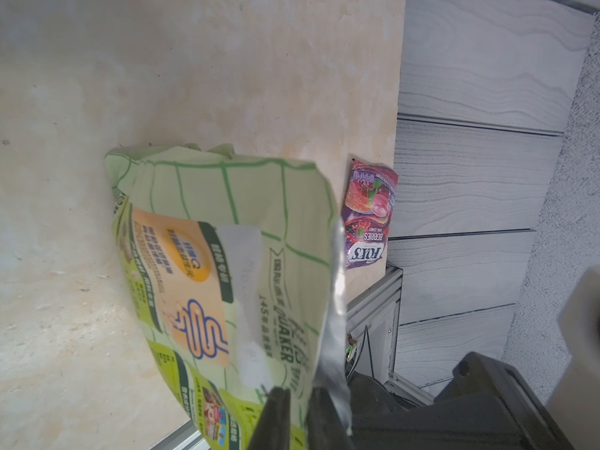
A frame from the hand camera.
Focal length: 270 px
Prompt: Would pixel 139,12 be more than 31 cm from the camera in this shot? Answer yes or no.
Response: No

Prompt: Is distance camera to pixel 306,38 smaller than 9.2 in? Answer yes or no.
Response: No

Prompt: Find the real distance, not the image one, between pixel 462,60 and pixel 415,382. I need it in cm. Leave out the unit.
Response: 63.7

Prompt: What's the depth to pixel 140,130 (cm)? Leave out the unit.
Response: 20.3

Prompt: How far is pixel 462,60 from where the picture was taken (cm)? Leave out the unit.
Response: 42.7

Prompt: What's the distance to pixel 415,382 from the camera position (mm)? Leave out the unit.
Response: 655

